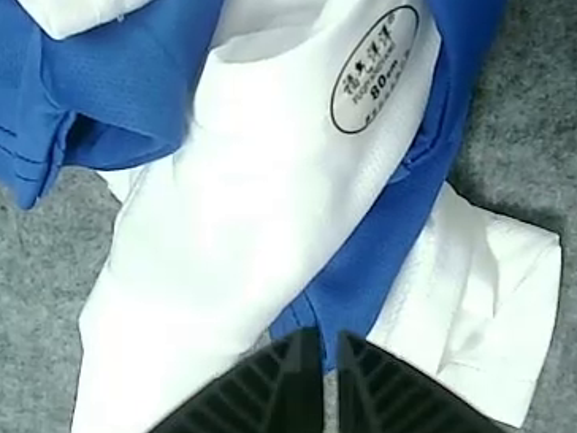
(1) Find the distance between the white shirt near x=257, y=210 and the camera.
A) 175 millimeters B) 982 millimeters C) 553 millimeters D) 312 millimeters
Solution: A)
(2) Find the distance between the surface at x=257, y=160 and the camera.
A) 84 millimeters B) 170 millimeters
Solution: B)
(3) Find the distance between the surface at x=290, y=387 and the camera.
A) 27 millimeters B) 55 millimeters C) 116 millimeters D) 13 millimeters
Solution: C)
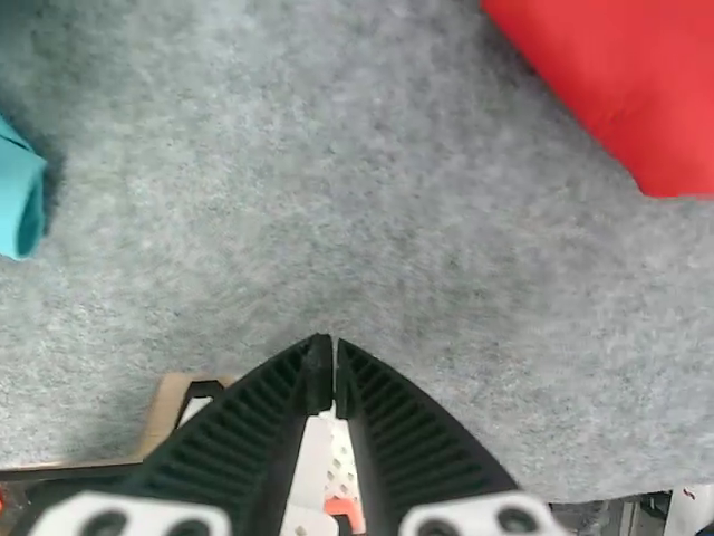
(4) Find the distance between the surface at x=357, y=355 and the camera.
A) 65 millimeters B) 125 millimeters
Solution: B)
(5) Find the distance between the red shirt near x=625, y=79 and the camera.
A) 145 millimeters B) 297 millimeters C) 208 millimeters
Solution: A)
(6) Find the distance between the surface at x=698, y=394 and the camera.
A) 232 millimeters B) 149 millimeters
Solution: A)
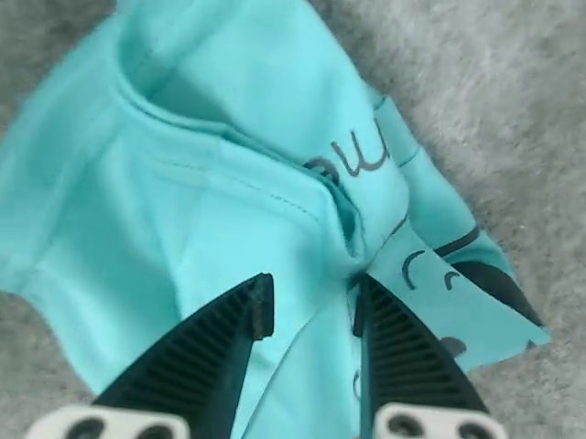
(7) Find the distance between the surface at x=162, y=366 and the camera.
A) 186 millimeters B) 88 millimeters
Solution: B)
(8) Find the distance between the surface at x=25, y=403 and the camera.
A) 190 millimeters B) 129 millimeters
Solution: A)
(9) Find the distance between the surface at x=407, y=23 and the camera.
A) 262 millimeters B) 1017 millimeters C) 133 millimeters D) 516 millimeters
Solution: C)
